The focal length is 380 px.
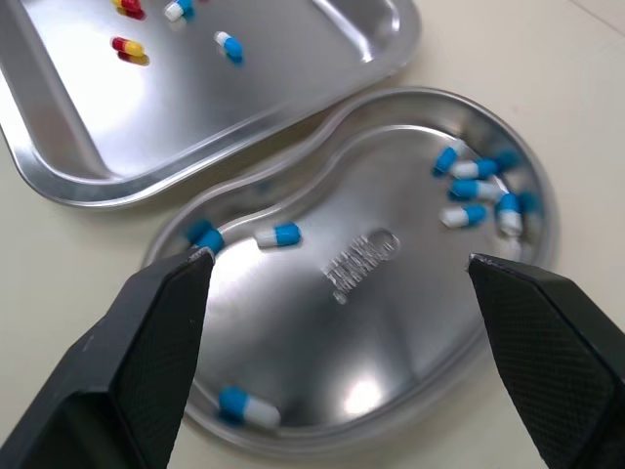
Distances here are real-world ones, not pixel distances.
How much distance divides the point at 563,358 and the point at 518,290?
0.02 m

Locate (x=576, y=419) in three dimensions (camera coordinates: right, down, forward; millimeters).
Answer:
(44, 30, 62)

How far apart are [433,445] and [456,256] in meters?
0.08

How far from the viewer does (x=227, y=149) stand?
16.4 centimetres

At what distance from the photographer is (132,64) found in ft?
0.72

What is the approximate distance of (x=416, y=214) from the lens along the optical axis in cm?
17.6

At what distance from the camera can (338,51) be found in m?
0.22

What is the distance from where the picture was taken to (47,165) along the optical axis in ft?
0.53

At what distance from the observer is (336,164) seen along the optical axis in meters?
0.19

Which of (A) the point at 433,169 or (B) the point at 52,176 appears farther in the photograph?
(A) the point at 433,169

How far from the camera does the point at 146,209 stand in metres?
0.18

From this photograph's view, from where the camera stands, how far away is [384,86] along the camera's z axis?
0.20m

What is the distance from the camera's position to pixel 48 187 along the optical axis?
0.16 m

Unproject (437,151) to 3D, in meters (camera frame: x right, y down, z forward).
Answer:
(0.062, -0.043, 0.189)

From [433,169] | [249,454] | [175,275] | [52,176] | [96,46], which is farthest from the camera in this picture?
[96,46]

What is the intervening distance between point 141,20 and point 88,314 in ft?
0.60

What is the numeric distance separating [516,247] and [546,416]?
0.11 m

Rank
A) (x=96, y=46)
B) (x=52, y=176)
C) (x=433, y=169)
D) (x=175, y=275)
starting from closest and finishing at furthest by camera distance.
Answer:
(x=175, y=275) < (x=52, y=176) < (x=433, y=169) < (x=96, y=46)

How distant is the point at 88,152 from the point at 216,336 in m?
0.12

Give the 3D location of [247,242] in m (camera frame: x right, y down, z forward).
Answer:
(-0.029, 0.002, 0.170)

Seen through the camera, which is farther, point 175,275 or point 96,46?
point 96,46

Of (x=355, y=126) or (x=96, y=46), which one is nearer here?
(x=355, y=126)

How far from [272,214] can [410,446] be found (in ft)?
0.35
